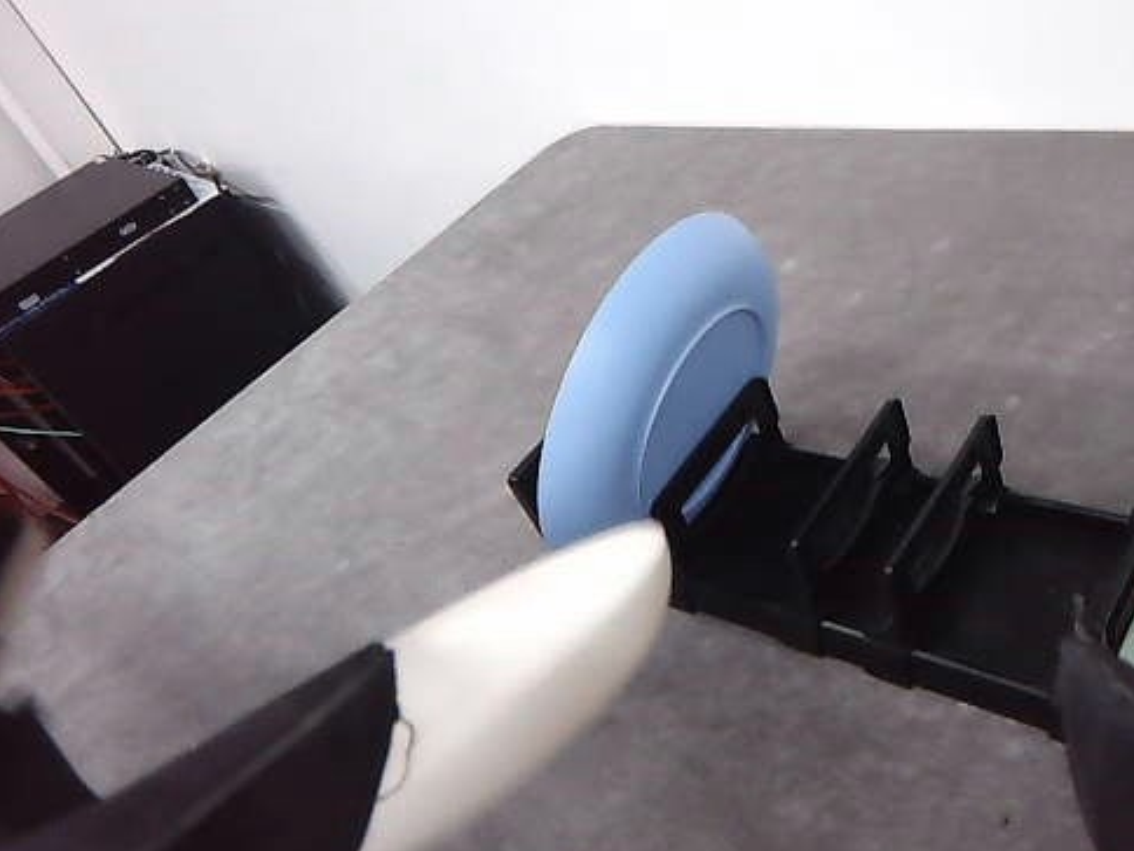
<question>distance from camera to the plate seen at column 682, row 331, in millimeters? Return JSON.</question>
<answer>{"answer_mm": 487}</answer>
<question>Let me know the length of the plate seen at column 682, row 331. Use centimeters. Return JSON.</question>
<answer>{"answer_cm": 17.0}</answer>
